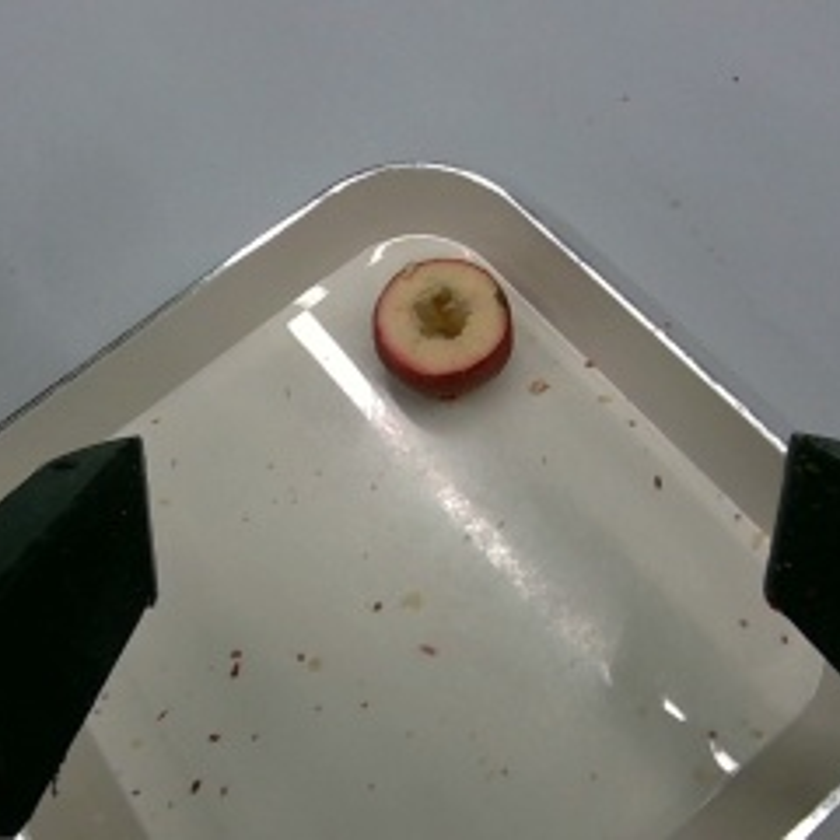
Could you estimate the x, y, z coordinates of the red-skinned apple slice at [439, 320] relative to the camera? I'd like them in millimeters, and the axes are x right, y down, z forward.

(10, -21, 159)

